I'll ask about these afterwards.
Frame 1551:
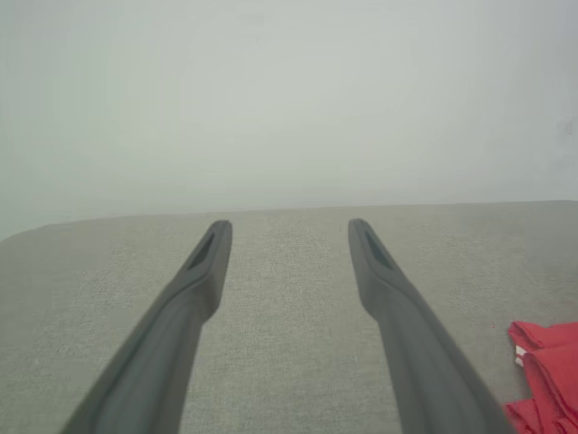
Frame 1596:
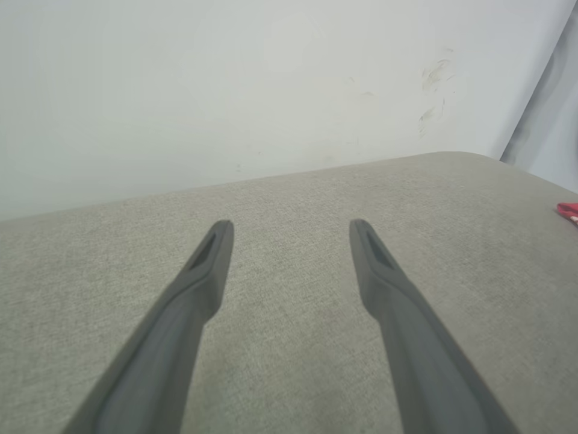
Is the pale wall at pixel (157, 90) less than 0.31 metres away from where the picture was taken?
No

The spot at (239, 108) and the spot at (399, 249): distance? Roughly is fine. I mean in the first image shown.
0.40 metres

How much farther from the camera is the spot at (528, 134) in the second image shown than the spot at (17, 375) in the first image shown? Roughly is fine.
0.64 metres

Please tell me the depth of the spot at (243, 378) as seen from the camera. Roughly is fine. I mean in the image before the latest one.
0.23 metres

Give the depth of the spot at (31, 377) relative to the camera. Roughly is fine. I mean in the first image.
0.23 metres

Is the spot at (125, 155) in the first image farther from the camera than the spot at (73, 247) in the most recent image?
Yes

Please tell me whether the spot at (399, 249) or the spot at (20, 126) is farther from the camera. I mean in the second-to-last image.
The spot at (20, 126)

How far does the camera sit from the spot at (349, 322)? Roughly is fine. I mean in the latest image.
0.19 metres

